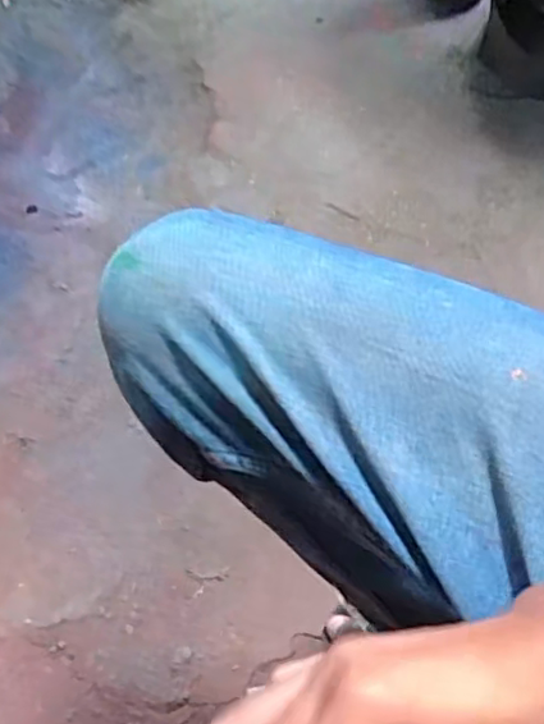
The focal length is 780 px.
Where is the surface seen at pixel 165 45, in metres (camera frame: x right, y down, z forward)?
(-0.161, -0.501, 1.403)

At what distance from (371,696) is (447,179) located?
3.369ft

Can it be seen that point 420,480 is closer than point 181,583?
Yes

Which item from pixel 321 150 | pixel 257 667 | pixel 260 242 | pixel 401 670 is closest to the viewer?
pixel 401 670

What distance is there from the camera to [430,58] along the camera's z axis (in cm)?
131.0

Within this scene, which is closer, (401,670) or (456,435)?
(401,670)

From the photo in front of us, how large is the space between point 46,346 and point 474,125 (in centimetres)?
71.4

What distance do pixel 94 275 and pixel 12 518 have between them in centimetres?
35.8

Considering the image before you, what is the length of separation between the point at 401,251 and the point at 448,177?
0.129m

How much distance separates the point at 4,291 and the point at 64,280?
8.6 centimetres

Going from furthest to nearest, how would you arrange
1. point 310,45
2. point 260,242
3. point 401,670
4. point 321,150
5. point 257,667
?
1. point 310,45
2. point 321,150
3. point 257,667
4. point 260,242
5. point 401,670

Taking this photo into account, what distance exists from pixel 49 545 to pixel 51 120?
694 millimetres

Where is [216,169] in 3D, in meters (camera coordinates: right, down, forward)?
(-0.074, -0.278, 1.250)

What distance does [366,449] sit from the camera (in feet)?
1.111

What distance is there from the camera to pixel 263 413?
35.2 centimetres

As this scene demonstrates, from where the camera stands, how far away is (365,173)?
3.927 feet

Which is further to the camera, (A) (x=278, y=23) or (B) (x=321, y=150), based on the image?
(A) (x=278, y=23)

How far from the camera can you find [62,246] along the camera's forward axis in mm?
1210

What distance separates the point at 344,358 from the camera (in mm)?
342

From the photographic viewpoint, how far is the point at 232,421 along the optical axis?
1.188ft

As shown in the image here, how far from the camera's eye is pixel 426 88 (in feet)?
4.223

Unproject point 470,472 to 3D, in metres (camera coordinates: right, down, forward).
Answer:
(0.086, 0.048, 0.326)

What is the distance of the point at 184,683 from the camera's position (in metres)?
0.889
